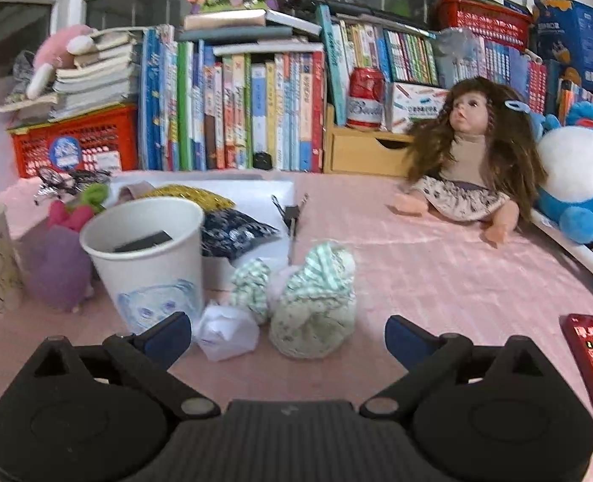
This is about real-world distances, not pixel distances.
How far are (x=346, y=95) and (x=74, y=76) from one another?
53.9 centimetres

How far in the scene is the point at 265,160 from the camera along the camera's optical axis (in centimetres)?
60.0

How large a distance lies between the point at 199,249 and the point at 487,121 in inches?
16.36

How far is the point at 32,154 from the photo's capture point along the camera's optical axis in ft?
1.728

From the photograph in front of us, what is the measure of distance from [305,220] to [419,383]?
0.328 meters

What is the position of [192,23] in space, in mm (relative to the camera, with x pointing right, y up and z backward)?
(-197, 415, -476)

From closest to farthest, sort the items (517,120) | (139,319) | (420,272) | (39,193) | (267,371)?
1. (139,319)
2. (267,371)
3. (420,272)
4. (517,120)
5. (39,193)

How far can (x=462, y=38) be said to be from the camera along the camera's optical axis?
40.8 cm

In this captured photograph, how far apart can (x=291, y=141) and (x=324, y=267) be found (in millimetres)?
435

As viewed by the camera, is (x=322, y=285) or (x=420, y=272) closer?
(x=322, y=285)

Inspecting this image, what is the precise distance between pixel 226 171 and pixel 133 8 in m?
0.643

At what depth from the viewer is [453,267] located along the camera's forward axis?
29.7cm

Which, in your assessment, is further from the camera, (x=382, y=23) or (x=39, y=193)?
(x=382, y=23)

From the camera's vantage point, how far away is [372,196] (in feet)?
1.536

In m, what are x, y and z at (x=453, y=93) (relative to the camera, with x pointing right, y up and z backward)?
(0.240, 0.224, -0.400)

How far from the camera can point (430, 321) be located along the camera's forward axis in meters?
0.229

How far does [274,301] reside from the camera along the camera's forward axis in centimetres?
19.9

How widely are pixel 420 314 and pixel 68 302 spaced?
288 mm

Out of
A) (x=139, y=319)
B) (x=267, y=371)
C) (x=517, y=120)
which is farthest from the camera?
(x=517, y=120)

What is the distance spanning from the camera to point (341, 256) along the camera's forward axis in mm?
220

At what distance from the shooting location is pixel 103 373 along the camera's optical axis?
2.84 inches

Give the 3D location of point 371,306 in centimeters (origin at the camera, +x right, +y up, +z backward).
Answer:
(6.0, -5.3, -24.6)

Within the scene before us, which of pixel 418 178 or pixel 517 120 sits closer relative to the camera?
pixel 517 120
